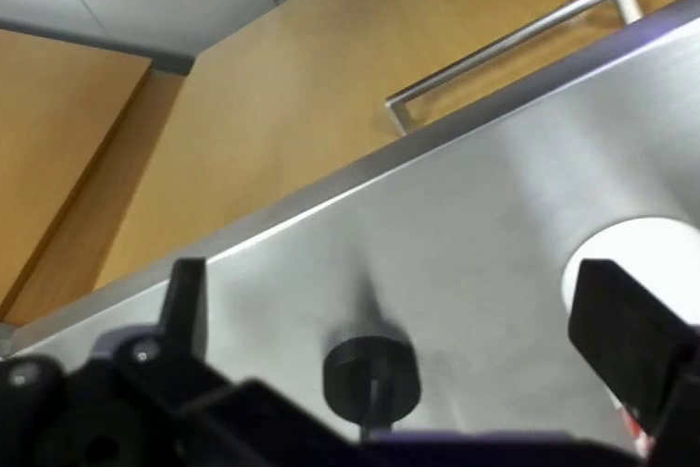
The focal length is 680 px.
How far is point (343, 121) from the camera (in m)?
0.607
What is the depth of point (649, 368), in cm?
12.9
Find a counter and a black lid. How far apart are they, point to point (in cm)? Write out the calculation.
Counter: at (481, 271), depth ≈ 44.1 cm
Black lid: at (355, 376), depth ≈ 46.5 cm
Difference across the image ≈ 10.8 cm
Depth difference = 46.5 - 44.1 = 2.4 cm
Total distance = sqrt(difference across the image^2 + depth difference^2) = sqrt(10.8^2 + 2.4^2) = 11.1 cm
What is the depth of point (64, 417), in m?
0.108
